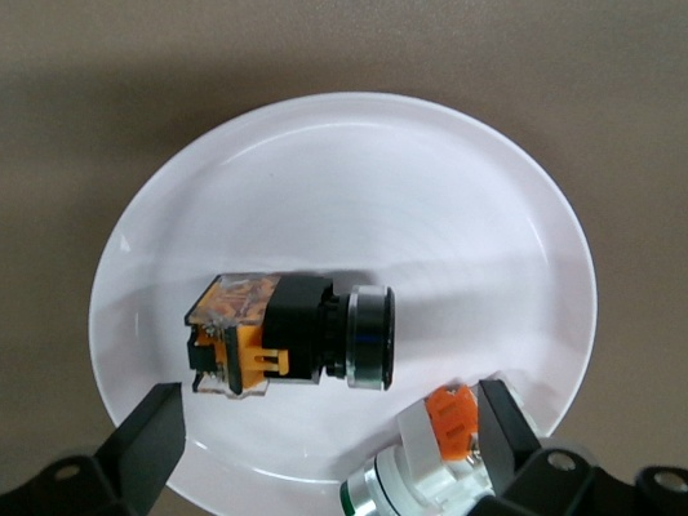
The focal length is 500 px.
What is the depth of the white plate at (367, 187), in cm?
17.7
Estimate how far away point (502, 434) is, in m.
0.120
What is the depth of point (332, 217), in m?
0.183
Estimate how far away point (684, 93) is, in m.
0.185
